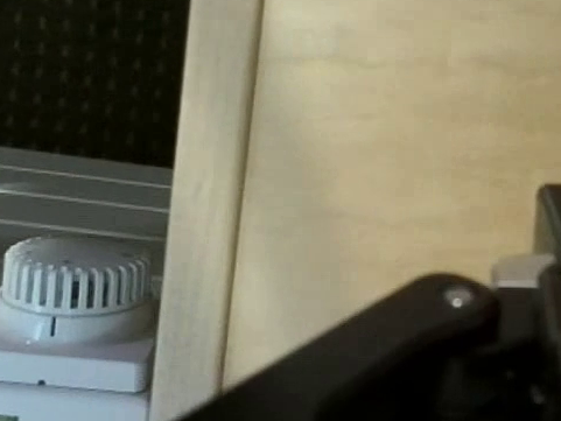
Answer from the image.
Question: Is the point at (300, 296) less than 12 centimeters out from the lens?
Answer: no

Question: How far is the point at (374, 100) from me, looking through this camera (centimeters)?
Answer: about 23.7 centimeters

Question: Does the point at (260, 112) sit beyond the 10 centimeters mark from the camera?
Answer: yes

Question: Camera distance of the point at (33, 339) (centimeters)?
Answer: about 38.8 centimeters

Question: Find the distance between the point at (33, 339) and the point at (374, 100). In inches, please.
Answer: about 8.4 inches

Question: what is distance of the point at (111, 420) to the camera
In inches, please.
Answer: about 15.0 inches

